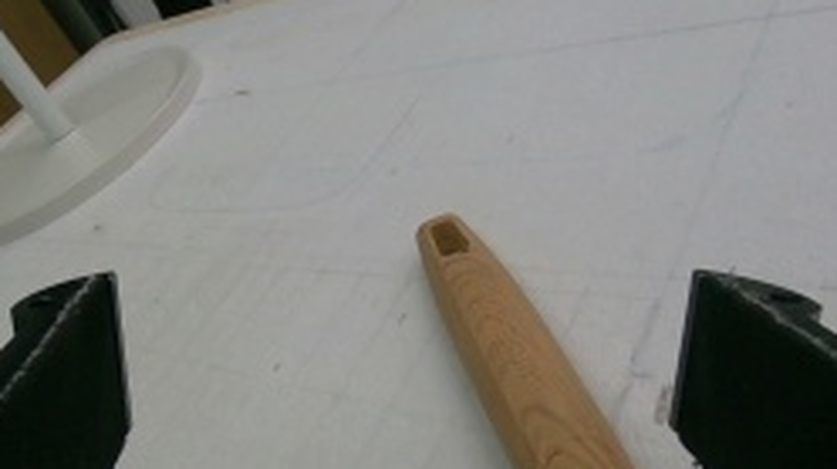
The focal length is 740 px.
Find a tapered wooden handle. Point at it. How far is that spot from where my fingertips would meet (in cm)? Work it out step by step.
Where the fingertips would meet: pixel (381, 342), depth ≈ 11.2 cm
Tapered wooden handle: pixel (575, 467), depth ≈ 14.6 cm
Ahead = object depth - fingertip depth = 14.6 - 11.2 = 3.4 cm
Right of the fingertips ≈ 4.1 cm
Down from the fingertips ≈ 2.8 cm
Distance = sqrt(ahead^2 + right^2 + down^2) = sqrt(3.4^2 + 4.1^2 + 2.8^2) = 6.0 cm
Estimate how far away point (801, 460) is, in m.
0.077
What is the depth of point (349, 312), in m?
0.244
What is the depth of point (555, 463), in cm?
14.8
